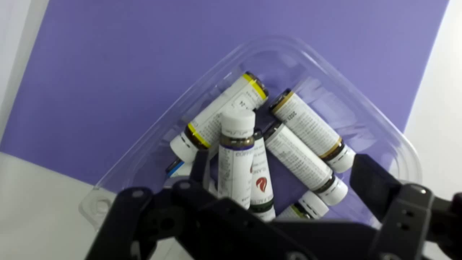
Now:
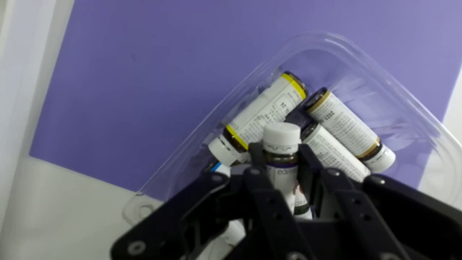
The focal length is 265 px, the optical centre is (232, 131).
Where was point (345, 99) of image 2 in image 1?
[309, 100]
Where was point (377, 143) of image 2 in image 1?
[339, 144]
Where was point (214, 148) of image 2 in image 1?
[175, 146]
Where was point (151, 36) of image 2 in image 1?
[122, 35]
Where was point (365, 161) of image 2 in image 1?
[328, 161]
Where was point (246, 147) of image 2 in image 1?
[206, 145]
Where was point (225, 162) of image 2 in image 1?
[185, 160]
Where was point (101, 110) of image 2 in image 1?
[71, 107]
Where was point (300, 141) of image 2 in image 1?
[262, 140]
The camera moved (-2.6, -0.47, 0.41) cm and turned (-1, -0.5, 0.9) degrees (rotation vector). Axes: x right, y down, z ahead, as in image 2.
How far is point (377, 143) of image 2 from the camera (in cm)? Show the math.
In image 1: (339, 144)
Lens distortion: small
With the camera's turn undone = (339, 144) rotated by (1, 0.5, -0.9) degrees = (342, 138)
Parallax in x = 342 - 377 = -35 px
Pixels from centre = 342 - 232 = 110 px
Depth = (focal length · move right - pixels from centre · move ahead) / parallax = (265 · (-2.6) - 110 · 0.41) / (-35) = (-689 - 45.1) / (-35) = -734.1 / (-35) = 21.0 cm
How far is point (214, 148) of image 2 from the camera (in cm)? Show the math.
In image 1: (175, 146)
Lens distortion: small
With the camera's turn undone = (175, 146) rotated by (1, 0.5, -0.9) degrees = (178, 142)
Parallax in x = 178 - 214 = -36 px
Pixels from centre = 178 - 232 = -54 px
Depth = (focal length · move right - pixels from centre · move ahead) / parallax = (265 · (-2.6) - (-54) · 0.41) / (-36) = (-689 - (-22.14)) / (-36) = -666.86 / (-36) = 18.5 cm
